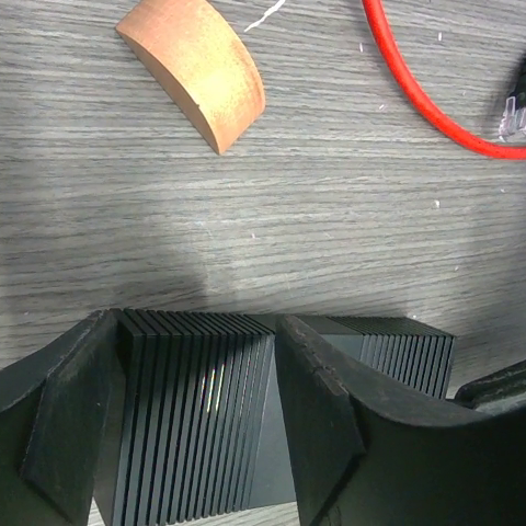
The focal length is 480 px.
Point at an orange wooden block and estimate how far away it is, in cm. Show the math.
Location: (181, 38)
Endpoints: (165, 90), (234, 33)
Span in the image = √((234 − 165)² + (90 − 33)²) = 89 px
Physical span ≈ 2.7 cm
Depth = focal length × physical span ÷ span in the image = 480 × 2.7 ÷ 89 = 14.6 cm
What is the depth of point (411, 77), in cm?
18.5
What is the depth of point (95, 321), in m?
0.134
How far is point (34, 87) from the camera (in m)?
0.139
